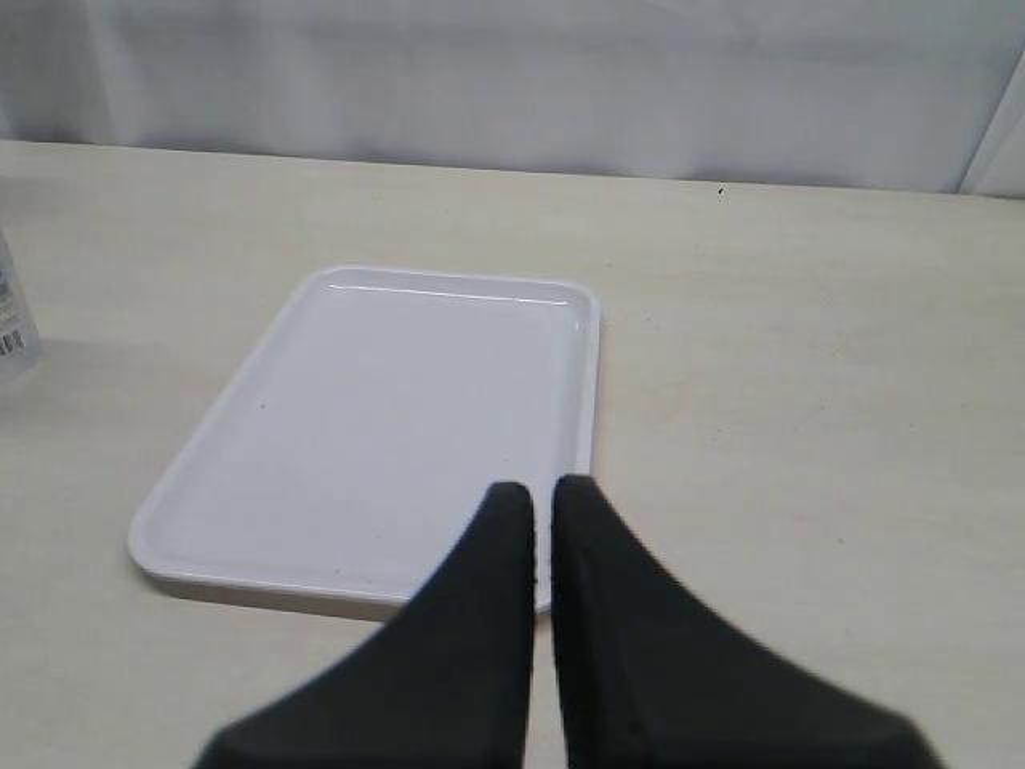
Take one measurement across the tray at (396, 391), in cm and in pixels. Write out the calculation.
Actual span ≈ 20.0 cm
Edge pixels: (202, 421), (590, 452)
Apparent span = √((590 - 202)² + (452 - 421)²) = 389 px
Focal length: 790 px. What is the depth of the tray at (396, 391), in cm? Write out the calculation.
Depth = focal length × actual span / apparent span = 790 × 20.0 / 389 = 40.6 cm
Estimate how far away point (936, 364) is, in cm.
47.8
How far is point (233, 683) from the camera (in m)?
0.30
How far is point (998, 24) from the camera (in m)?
0.60
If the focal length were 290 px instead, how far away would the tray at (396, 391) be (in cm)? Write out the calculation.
Depth = focal length × actual span / apparent span = 290 × 20.0 / 389 = 14.9 cm
